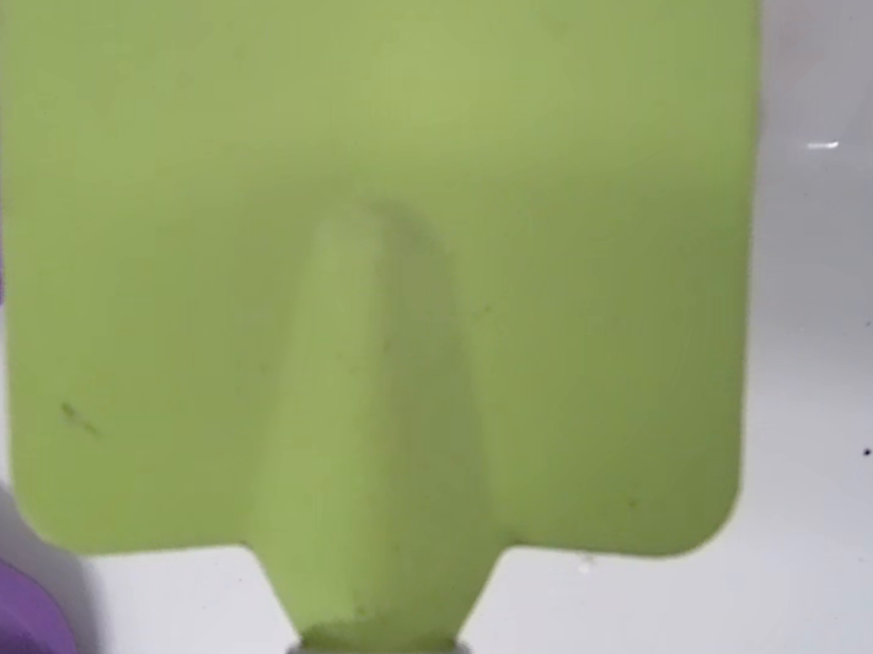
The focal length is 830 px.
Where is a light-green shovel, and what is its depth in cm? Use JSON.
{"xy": [374, 151], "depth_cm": 7.8}
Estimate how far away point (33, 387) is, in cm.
8.2
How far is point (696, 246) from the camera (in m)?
0.08
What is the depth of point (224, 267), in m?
0.08
